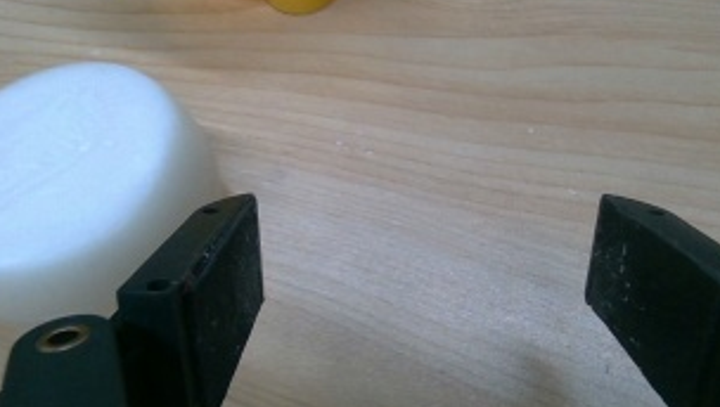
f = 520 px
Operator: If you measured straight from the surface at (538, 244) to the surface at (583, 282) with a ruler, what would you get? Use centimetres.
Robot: about 1.5 cm
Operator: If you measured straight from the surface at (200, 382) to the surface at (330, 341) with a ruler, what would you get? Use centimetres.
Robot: about 5.9 cm
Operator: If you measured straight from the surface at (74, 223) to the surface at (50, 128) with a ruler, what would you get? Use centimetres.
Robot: about 2.9 cm
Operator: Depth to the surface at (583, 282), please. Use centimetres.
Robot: about 12.7 cm
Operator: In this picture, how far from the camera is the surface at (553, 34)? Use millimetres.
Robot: about 178 mm
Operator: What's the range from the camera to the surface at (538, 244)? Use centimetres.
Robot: about 13.4 cm
